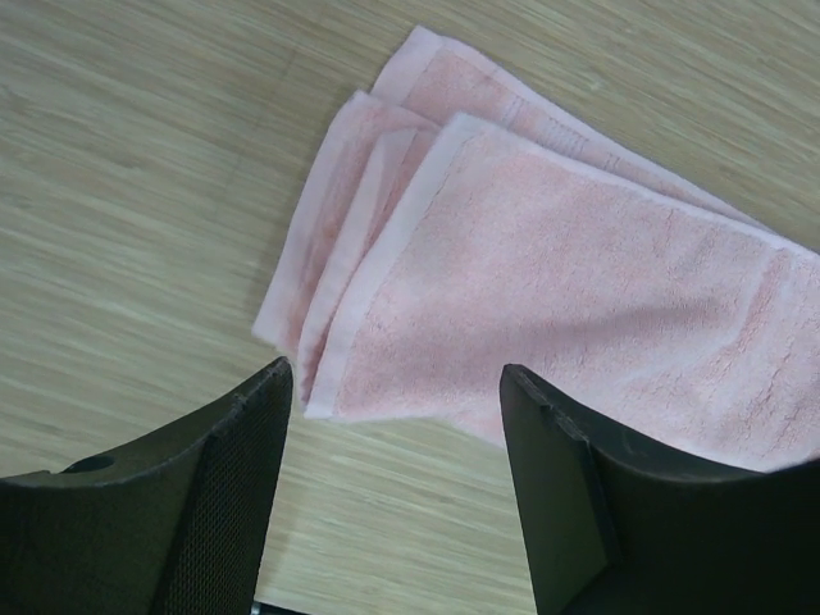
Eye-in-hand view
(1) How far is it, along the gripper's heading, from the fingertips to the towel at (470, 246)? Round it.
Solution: 0.12 metres.
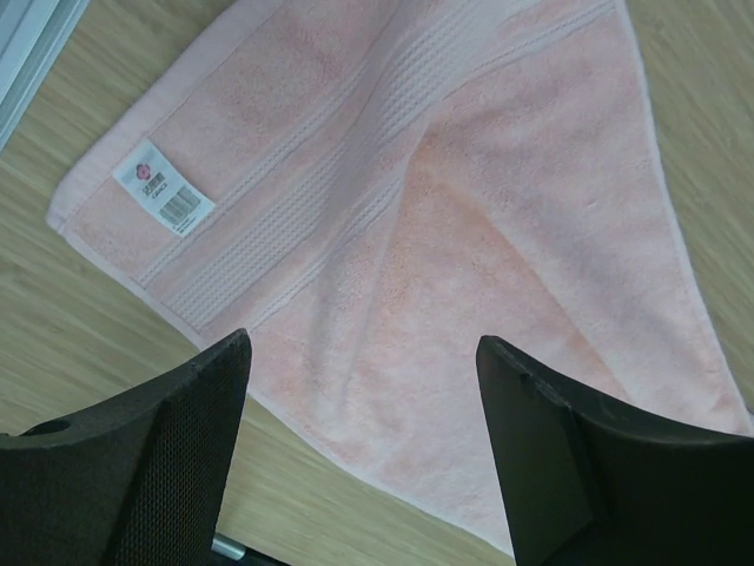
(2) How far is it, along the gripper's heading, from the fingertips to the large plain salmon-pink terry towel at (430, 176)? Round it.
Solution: 0.14 metres.
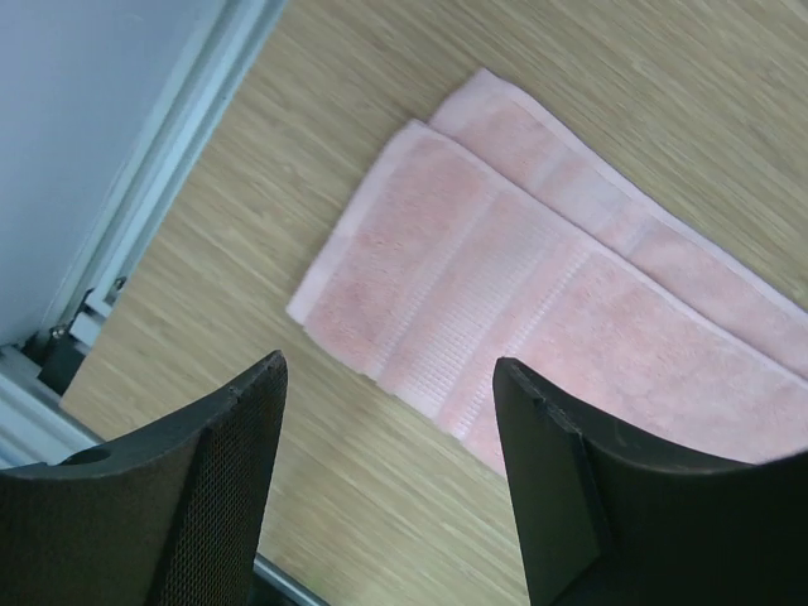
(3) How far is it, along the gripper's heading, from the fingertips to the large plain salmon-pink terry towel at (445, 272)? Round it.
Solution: 0.13 metres.
